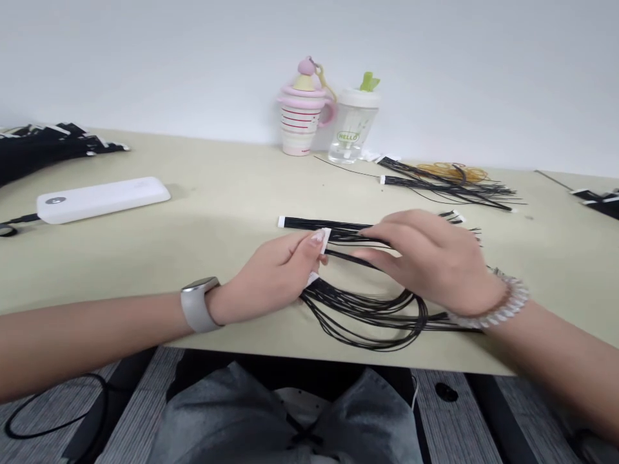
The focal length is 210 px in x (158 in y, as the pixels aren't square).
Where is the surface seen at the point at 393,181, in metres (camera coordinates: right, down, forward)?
(0.182, -0.147, 0.465)

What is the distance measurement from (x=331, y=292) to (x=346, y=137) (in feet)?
1.467

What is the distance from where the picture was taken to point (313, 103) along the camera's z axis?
0.429 meters

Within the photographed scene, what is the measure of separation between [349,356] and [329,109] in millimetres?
613

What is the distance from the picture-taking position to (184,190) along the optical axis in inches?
14.78

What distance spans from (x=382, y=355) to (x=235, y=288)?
17.1 centimetres

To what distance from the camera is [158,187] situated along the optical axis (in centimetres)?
33.1

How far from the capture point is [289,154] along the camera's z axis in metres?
0.540

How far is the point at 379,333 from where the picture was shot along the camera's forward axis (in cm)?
21.2

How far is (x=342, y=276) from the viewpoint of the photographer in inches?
10.00

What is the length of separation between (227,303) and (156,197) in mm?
290

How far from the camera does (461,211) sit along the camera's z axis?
0.397 m

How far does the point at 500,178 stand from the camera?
551mm

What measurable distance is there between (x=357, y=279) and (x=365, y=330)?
0.069m

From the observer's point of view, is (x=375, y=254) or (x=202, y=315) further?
(x=375, y=254)

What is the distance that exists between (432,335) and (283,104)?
0.575m

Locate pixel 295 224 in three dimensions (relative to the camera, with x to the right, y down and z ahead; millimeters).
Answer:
(-21, -15, 319)

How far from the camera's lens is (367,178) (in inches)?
18.66

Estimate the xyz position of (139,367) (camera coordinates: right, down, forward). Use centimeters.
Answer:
(-22.8, 24.3, 27.9)
